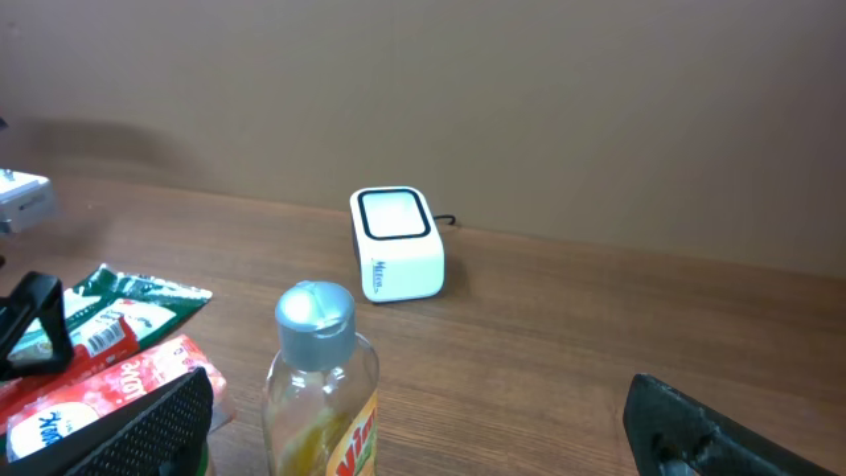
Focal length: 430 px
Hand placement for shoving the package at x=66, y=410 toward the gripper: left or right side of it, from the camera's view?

Left.

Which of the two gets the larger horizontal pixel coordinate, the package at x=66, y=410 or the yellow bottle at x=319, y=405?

The yellow bottle.

